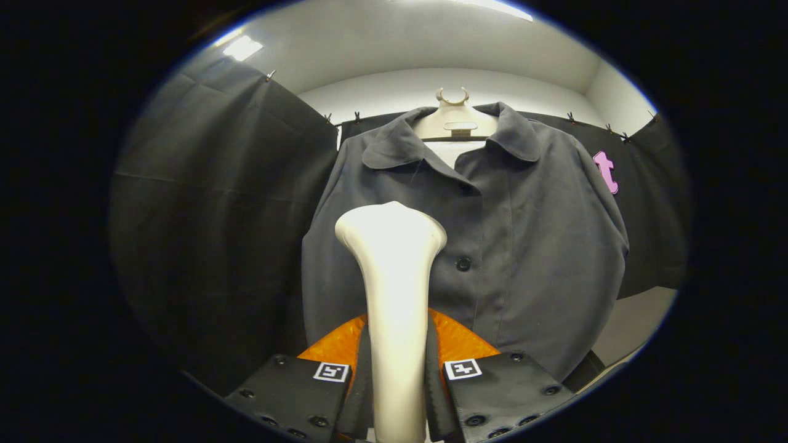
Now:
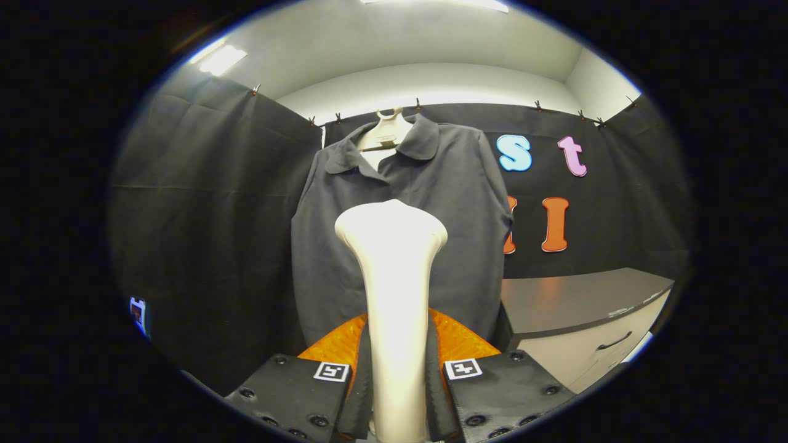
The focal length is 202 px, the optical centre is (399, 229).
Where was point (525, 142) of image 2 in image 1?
hidden
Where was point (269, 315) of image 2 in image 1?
[266, 339]
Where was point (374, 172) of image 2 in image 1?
[453, 171]
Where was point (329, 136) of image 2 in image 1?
[346, 138]
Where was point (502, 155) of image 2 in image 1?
hidden
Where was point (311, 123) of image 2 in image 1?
[326, 121]
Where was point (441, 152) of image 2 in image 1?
[543, 154]
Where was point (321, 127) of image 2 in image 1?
[337, 126]
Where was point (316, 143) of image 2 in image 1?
[331, 144]
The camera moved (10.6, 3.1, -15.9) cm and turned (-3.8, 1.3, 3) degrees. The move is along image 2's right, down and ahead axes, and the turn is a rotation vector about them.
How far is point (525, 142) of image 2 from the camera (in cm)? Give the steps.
Same point in image 1: hidden, so can't triangulate
Depth ≈ 87.2 cm
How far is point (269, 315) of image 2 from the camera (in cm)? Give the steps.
Same point in image 1: (266, 339)
Lens distortion: too large to triangulate
Depth ≈ 76.2 cm
